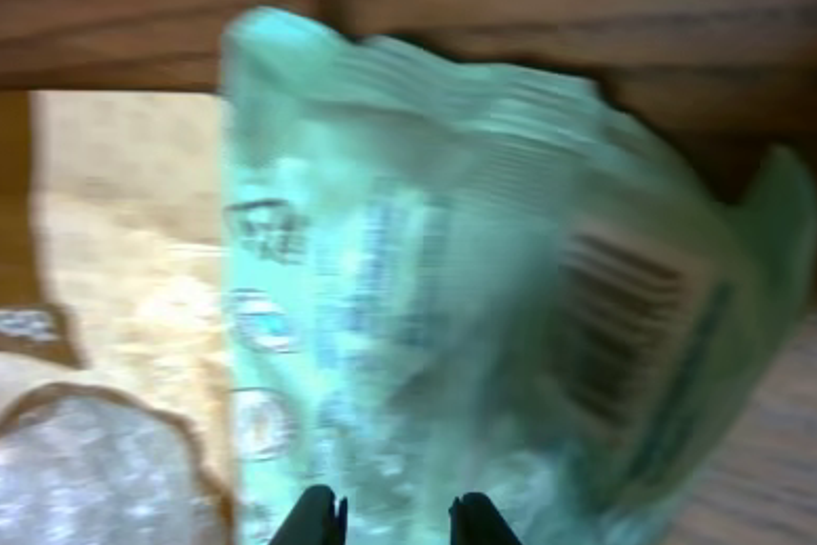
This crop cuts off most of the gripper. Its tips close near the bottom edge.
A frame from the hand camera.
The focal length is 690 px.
how far forward must the claw go to be level with the teal packet
Answer:
0.01 metres
Move the end effector until it points at the teal packet — how far in each direction, sideways and vertical?
[1] 0.01 metres right, 0.03 metres up [2] 0.01 metres right, 0.03 metres down
Answer:
[1]
